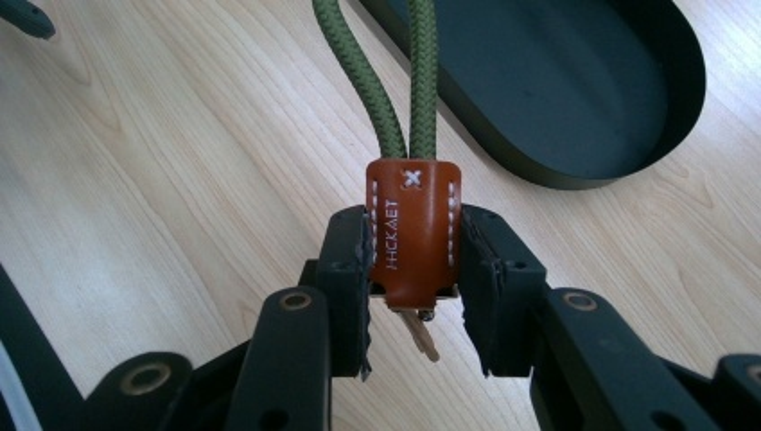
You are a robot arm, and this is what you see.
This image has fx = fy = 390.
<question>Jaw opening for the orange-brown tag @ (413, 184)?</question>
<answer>0.021 m</answer>
